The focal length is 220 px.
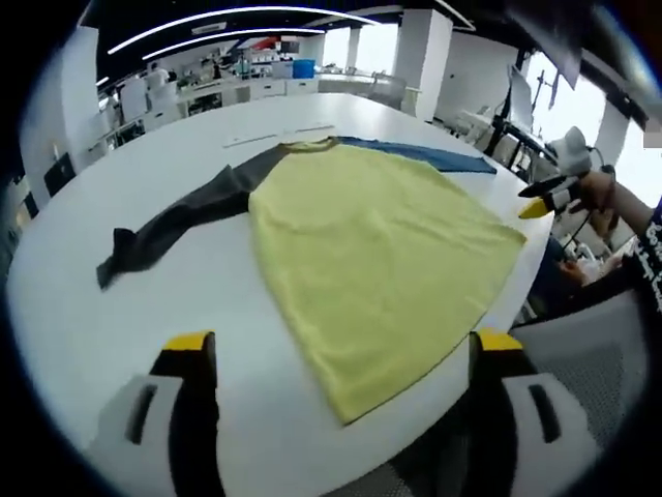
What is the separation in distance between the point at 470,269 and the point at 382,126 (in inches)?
21.02

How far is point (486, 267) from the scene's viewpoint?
23.1 centimetres

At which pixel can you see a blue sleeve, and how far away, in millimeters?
(434, 155), 464 millimeters

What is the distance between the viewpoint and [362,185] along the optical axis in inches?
12.73

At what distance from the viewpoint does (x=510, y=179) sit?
1.564 ft

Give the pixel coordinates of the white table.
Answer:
(134,290)

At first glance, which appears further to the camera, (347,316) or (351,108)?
(351,108)

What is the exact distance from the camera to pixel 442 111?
376.5cm

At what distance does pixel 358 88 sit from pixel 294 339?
334.2 centimetres

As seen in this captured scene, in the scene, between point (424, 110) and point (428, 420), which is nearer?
point (428, 420)

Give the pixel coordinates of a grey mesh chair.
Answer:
(590, 352)

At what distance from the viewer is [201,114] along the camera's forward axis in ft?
2.330

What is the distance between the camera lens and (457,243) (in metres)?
0.255

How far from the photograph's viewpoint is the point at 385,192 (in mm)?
318

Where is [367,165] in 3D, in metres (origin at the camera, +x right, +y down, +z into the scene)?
(0.050, -0.144, 0.376)

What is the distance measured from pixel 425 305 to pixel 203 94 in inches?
100.99

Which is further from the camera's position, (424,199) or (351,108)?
(351,108)

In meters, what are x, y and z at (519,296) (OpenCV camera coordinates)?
(0.231, 0.067, 0.204)

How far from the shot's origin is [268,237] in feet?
0.759

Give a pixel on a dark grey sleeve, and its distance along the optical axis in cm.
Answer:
(176,223), 22.4 cm

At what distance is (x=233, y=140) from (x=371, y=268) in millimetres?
471
